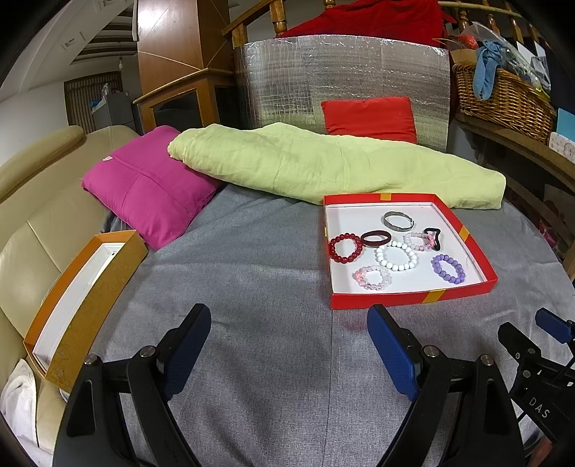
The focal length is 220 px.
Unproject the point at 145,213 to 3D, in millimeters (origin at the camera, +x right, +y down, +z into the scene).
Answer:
(-320, -74, 420)

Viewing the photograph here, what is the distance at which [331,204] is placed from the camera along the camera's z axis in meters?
0.461

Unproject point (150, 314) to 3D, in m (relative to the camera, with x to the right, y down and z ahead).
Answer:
(-0.217, 0.108, 0.288)

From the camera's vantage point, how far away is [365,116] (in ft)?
2.599

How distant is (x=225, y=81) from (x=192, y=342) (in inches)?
43.83

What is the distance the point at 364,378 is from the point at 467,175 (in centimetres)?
54.6

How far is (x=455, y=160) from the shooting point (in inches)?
17.30

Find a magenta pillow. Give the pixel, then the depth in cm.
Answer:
(151, 183), 44.4 cm

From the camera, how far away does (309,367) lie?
21.2 centimetres

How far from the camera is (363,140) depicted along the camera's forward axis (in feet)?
2.142

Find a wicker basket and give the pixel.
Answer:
[502, 97]

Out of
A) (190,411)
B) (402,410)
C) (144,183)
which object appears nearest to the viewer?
(402,410)

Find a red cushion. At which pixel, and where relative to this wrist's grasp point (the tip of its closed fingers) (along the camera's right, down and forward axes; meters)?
[369, 116], offset (0.358, -0.594, 0.655)

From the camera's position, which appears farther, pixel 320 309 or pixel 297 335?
pixel 320 309

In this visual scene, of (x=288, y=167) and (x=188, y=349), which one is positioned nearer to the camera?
(x=188, y=349)

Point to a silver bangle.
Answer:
(398, 221)

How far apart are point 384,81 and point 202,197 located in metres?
0.923

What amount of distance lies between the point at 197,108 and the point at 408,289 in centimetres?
100.5

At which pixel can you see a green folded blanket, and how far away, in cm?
(323, 165), 47.5 cm

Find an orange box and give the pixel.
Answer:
(86, 316)

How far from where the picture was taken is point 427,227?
35.6cm

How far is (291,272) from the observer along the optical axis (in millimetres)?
330

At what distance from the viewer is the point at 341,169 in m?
0.471
